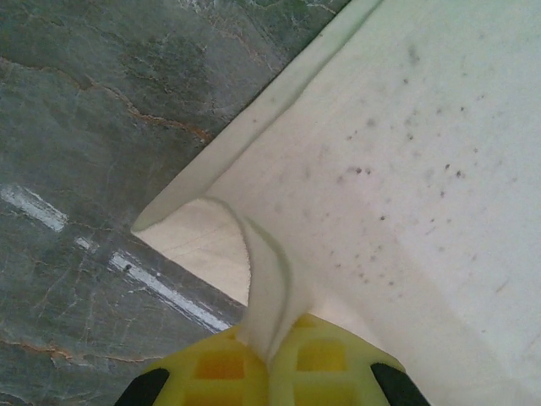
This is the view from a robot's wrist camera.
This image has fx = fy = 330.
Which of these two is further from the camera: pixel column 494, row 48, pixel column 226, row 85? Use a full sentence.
Between pixel column 494, row 48 and pixel column 226, row 85, the more distant from the lens is pixel column 494, row 48.
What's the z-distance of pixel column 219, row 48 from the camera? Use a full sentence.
From the viewpoint of this photo, pixel column 219, row 48 is 135 mm away.
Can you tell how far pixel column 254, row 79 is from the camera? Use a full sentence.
The z-distance from the camera to pixel column 254, row 79 is 143 mm.
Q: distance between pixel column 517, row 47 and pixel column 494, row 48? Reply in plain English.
Straight-line distance, pixel column 517, row 47 to pixel column 494, row 48: 15 mm.
